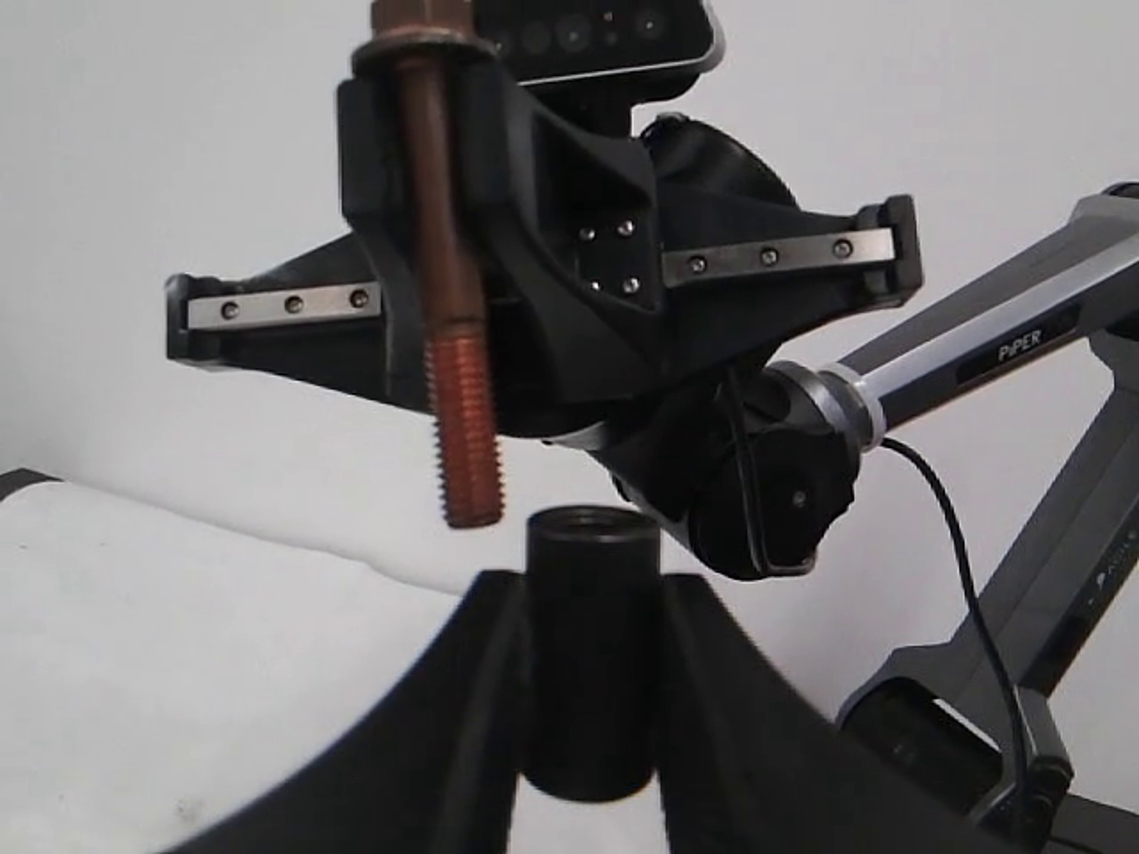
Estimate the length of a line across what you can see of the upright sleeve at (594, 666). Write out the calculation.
Actual size ≈ 3.5 cm
Opposite edges: (594, 507), (594, 803)
Size in the image = 803 − 507 = 296 px
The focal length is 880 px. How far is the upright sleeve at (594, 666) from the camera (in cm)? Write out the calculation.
Depth = focal length × actual size / size in the image = 880 × 3.5 / 296 = 10.4 cm
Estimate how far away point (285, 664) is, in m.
0.610
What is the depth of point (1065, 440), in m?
0.677
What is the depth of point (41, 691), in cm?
51.9
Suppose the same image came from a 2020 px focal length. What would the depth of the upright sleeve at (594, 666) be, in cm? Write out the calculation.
Depth = focal length × actual size / size in the image = 2020 × 3.5 / 296 = 23.9 cm
